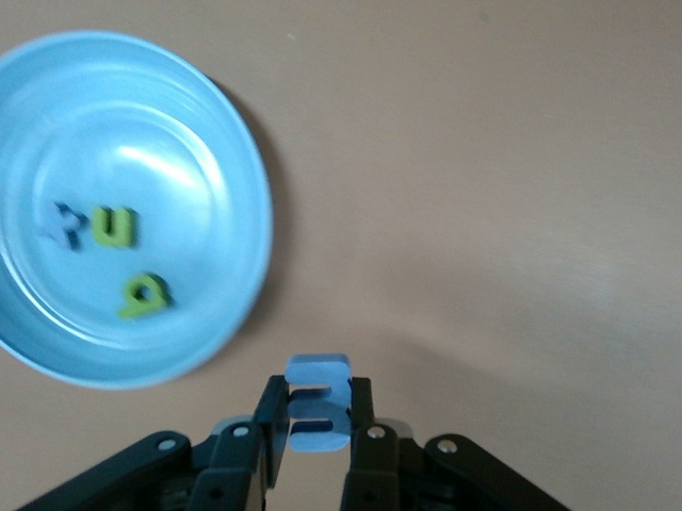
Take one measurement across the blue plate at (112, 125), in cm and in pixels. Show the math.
Real span ≈ 19.3 cm
Edges: (135, 38), (135, 386)
Span in pixels = 386 − 38 = 348 px
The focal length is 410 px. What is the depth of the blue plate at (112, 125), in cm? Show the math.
Distance from the camera = focal length × real span / span in pixels = 410 × 19.3 / 348 = 22.7 cm
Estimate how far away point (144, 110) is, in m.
0.242
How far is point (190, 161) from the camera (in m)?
0.244
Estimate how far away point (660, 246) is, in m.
0.236
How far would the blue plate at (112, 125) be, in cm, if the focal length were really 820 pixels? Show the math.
Distance from the camera = focal length × real span / span in pixels = 820 × 19.3 / 348 = 45.5 cm
